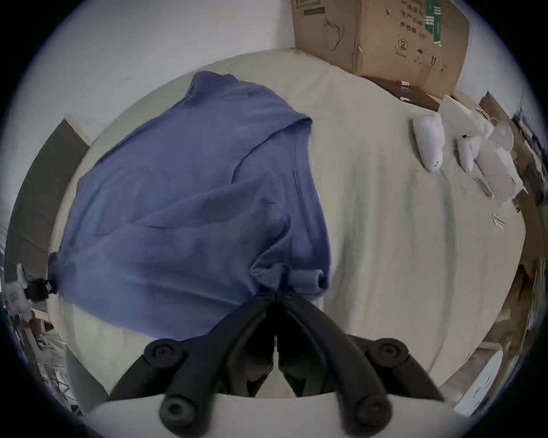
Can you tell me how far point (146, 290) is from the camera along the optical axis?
133 millimetres

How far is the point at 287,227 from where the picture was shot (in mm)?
132

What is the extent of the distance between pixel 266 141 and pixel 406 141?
0.20 metres

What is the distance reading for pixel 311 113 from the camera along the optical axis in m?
0.19

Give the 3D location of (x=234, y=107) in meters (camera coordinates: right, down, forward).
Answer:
(-0.060, -0.171, 0.206)

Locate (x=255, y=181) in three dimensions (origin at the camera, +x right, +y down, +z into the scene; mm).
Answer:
(-17, -35, 150)

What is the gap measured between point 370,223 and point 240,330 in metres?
0.12

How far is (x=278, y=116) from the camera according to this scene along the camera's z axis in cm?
18.3

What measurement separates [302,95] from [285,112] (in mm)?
77

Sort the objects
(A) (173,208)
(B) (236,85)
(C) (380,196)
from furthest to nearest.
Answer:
(B) (236,85) > (A) (173,208) > (C) (380,196)

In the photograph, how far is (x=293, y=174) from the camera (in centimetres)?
15.1

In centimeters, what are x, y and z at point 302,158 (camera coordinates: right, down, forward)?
(3.0, -6.2, 15.7)

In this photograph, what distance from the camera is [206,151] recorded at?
6.94 inches

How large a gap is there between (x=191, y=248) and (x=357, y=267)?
14.3 centimetres

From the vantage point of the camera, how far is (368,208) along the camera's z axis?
0.415 ft

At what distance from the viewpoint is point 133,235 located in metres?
0.15

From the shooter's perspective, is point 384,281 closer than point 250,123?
Yes

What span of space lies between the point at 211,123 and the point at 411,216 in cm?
27.2

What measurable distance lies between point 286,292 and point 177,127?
0.28m

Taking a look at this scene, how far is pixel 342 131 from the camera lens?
0.17 m

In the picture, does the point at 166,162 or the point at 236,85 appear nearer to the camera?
the point at 166,162

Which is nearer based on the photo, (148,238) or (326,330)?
(326,330)

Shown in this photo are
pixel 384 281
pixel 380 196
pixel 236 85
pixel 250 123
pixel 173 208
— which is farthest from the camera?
pixel 236 85
